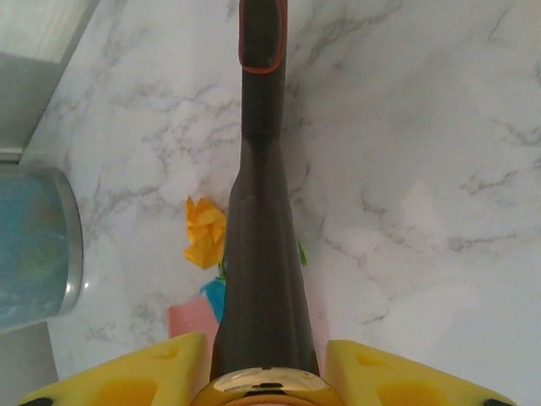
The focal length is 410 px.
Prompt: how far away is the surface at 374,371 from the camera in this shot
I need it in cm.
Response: Maybe 7.3 centimeters.

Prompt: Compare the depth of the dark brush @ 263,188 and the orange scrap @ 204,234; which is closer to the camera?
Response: The dark brush.

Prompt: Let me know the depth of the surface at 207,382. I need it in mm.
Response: Somewhere near 78 millimeters.

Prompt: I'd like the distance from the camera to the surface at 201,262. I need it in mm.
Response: About 316 millimeters from the camera.

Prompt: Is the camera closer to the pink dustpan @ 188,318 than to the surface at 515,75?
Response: No

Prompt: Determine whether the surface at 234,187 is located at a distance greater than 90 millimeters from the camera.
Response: Yes

